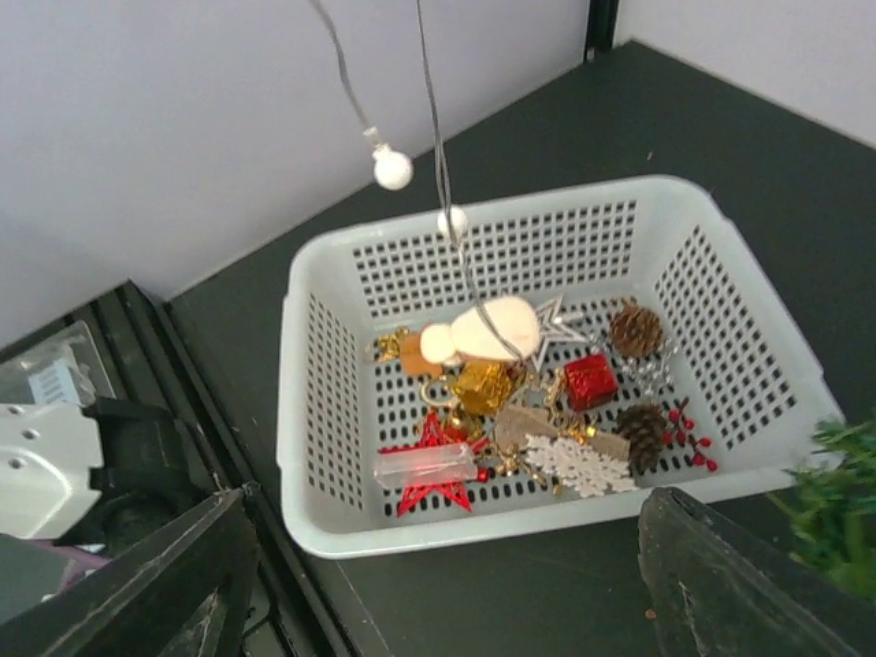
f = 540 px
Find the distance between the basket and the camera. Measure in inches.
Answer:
Approximately 15.2 in
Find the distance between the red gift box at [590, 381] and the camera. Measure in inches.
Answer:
Approximately 16.7 in
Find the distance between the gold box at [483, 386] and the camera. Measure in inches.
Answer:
Approximately 16.4 in
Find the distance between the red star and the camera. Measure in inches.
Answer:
Approximately 16.5 in
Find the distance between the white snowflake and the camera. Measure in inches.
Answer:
Approximately 15.3 in
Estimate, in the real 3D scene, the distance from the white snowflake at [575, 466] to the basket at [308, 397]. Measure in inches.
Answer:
Approximately 7.8 in
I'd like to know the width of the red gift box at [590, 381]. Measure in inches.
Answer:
Approximately 1.5 in
